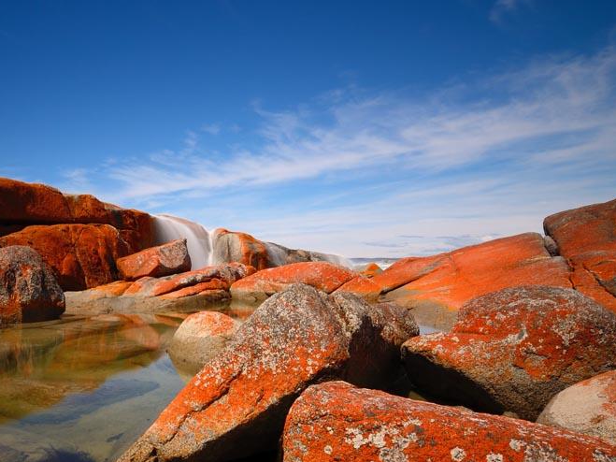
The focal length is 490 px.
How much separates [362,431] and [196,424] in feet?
5.64

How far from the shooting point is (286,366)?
4.50m

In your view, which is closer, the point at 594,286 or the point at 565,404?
the point at 565,404

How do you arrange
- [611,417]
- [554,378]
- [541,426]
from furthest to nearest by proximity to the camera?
[554,378] → [611,417] → [541,426]

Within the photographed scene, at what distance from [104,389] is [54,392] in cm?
76

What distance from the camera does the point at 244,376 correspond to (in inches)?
177

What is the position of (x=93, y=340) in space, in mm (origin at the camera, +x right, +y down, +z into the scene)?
(-5027, 2576, 10448)

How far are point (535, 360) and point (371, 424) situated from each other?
2.76 metres

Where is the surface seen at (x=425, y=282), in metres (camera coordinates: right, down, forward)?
(3.24, 1.58, 15.10)

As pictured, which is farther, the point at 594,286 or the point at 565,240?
the point at 565,240

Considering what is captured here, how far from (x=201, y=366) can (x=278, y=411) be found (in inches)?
186

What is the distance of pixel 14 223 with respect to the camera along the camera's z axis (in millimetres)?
16539

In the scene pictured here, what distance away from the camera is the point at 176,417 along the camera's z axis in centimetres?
435

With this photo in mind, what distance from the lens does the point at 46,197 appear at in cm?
1793

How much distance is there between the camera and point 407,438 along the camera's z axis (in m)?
3.29

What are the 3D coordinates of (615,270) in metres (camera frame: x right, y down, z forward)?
(5.24, 0.78, 9.90)

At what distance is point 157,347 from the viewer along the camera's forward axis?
10313 millimetres

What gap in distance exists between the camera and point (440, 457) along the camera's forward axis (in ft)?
10.5

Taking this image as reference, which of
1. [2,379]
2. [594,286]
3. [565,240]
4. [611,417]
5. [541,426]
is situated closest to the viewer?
[541,426]

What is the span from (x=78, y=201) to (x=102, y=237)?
7.89 feet

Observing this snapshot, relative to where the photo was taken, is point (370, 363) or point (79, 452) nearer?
point (79, 452)

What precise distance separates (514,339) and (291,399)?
8.53 feet

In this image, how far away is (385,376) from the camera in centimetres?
640
